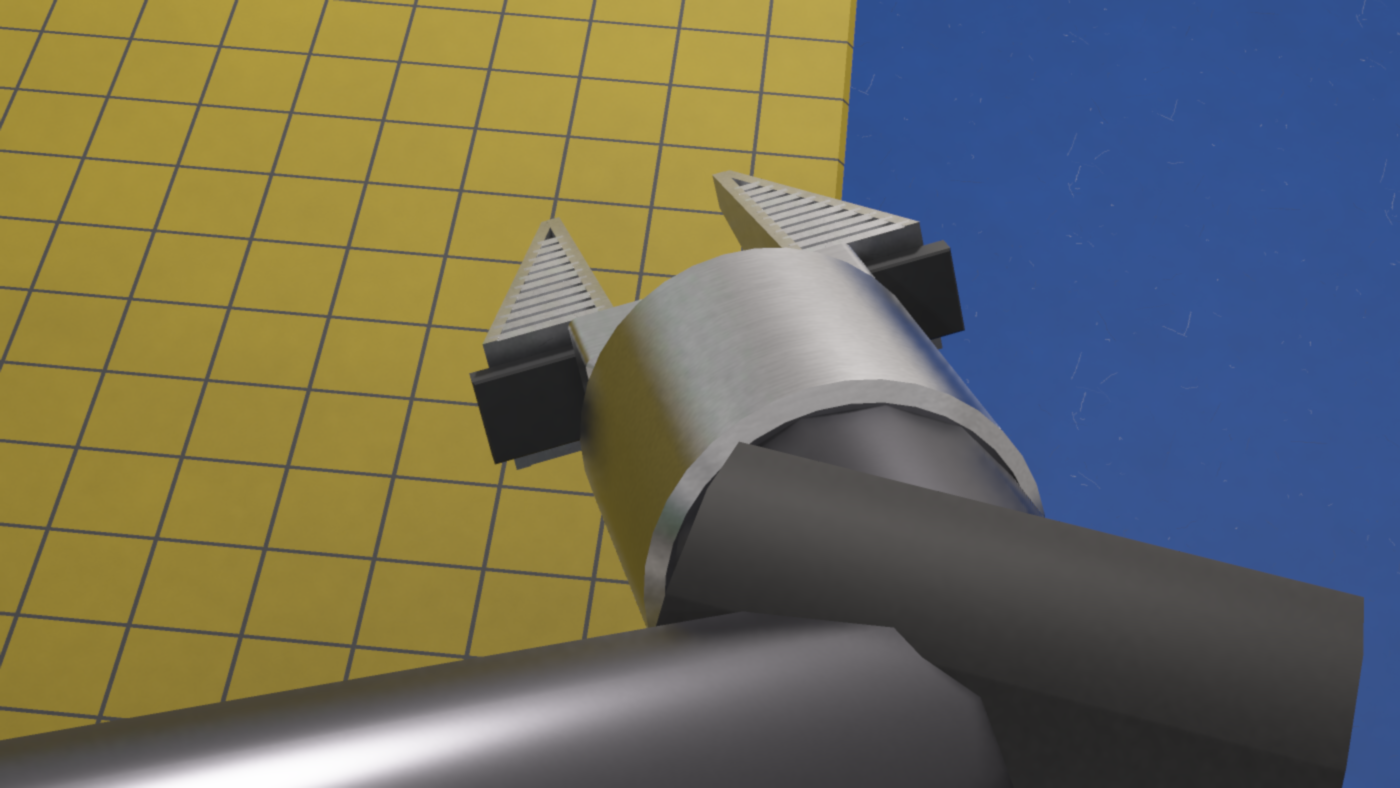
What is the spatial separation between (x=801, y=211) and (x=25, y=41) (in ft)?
1.07

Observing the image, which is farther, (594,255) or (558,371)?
(594,255)

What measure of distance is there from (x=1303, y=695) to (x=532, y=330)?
0.23 meters

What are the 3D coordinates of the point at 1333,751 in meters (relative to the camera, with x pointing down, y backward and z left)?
(0.046, -0.319, -0.082)

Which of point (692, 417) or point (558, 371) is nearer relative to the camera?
point (692, 417)

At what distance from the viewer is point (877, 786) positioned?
1.006 ft

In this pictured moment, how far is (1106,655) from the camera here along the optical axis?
32.8 cm

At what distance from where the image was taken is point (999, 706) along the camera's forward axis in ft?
1.06

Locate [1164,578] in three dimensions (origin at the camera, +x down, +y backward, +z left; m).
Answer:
(0.026, -0.342, -0.065)

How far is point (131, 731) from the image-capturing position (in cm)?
26.6

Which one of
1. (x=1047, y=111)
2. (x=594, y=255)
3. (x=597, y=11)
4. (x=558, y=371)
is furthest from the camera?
(x=1047, y=111)

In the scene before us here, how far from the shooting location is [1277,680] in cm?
32.6

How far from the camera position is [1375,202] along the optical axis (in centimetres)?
181.7

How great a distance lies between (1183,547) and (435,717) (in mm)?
1348

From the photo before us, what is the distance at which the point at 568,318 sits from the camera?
516 millimetres

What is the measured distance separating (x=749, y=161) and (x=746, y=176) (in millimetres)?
149

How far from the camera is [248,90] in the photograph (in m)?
0.76

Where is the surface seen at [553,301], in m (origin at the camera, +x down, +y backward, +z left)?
(-0.020, -0.530, 0.032)

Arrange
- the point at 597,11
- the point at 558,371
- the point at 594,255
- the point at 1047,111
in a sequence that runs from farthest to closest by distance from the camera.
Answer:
the point at 1047,111 > the point at 597,11 > the point at 594,255 > the point at 558,371

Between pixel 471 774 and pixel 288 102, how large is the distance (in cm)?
50.8

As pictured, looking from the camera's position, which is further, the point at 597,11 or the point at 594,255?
the point at 597,11

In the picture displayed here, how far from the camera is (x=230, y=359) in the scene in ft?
2.23

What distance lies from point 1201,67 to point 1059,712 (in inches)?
65.30
